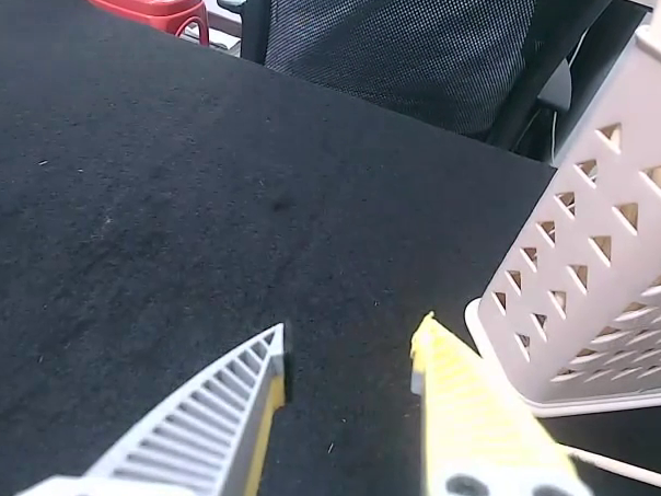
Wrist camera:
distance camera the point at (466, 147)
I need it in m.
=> Roughly 0.410 m.
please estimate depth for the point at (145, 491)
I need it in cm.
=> Looks like 7.2 cm.
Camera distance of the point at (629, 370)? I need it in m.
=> It's roughly 0.214 m from the lens.
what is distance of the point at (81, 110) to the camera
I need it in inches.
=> 13.4 in.
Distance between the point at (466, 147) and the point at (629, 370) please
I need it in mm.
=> Looks like 238 mm.
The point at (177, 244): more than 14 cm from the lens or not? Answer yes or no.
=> Yes.
